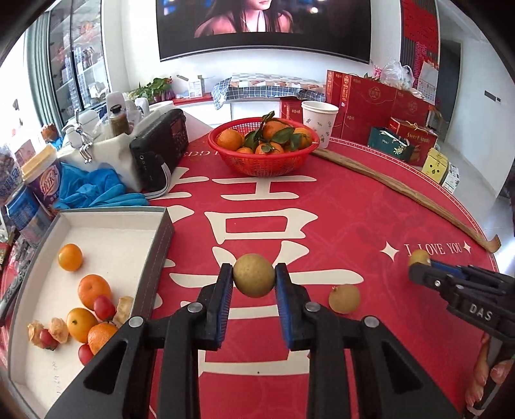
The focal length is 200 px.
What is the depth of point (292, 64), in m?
1.30
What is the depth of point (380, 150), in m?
1.01
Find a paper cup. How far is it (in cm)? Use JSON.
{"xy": [319, 122], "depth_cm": 31.0}
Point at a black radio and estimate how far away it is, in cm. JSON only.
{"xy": [161, 148], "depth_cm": 24.7}
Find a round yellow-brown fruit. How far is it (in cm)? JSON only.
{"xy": [253, 279], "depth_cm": 10.4}
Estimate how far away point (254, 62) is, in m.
1.30
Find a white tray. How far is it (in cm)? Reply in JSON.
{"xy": [154, 245], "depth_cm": 16.2}
